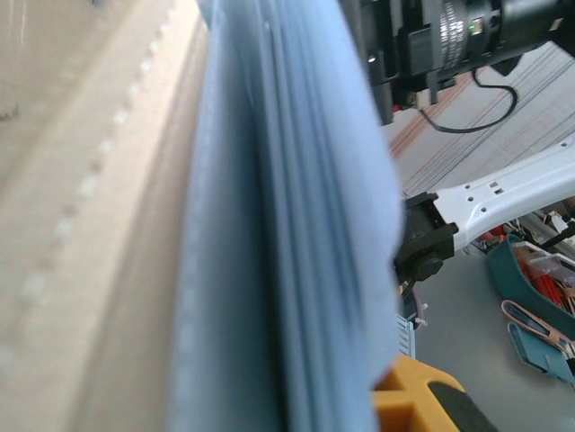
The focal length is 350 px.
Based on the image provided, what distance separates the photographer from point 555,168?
0.381 meters

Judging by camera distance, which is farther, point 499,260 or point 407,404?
point 499,260

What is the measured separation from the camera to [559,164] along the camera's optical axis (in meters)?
0.381

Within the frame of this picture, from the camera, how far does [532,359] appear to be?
578 millimetres

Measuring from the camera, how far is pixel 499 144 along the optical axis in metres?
0.665

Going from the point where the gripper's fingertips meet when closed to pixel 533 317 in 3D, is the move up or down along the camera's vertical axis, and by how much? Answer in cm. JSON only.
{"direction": "down", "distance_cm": 15.2}

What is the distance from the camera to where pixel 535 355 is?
1.929ft

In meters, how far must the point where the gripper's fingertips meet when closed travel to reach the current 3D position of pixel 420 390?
0.041

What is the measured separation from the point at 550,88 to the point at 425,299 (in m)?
0.421

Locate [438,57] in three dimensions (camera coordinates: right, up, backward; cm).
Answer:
(7.3, 7.3, -16.3)

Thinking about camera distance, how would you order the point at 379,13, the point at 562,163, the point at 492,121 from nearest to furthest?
the point at 379,13, the point at 562,163, the point at 492,121

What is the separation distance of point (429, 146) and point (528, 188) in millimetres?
328

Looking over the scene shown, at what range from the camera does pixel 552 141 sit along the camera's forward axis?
641 mm

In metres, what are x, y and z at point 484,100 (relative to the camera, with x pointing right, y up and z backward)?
(0.362, 0.204, -0.625)

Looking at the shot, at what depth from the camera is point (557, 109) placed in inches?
24.00

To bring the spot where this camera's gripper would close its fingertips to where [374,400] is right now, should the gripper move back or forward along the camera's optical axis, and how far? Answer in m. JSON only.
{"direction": "back", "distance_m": 0.036}

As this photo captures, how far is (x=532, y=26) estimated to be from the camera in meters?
0.199

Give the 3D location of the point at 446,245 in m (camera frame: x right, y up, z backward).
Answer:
(0.186, -0.036, -0.400)

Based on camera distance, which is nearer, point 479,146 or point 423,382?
point 423,382

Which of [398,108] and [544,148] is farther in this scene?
[544,148]

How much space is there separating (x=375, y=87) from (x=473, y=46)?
76 mm

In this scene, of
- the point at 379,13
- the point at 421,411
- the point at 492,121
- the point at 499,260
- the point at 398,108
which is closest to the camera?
the point at 421,411

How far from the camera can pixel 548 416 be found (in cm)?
53.8

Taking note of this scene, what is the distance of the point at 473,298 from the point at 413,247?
0.332 metres

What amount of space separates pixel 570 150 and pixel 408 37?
1.133 ft

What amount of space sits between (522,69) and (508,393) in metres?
0.524

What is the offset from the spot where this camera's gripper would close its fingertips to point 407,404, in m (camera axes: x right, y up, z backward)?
(0.019, 0.003, 0.037)
